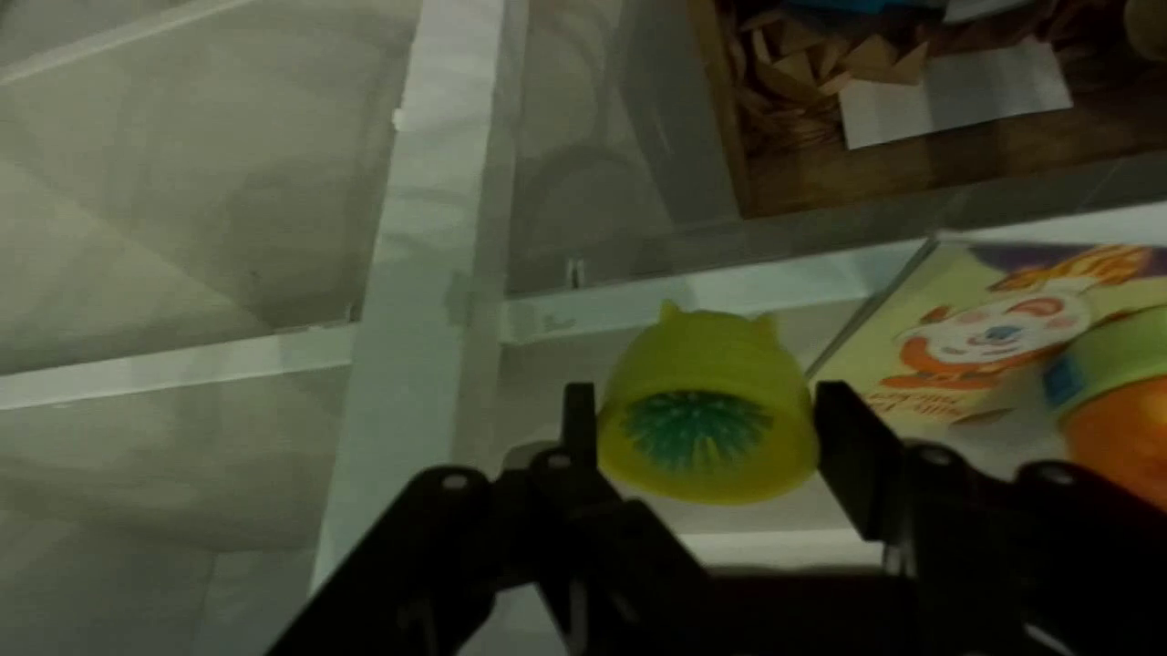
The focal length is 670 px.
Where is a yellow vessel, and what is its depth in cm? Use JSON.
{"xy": [704, 363], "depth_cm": 15.7}
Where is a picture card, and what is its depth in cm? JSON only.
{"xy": [994, 333], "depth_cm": 23.2}
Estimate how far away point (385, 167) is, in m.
0.602
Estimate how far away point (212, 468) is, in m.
0.425
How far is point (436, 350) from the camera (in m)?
0.226
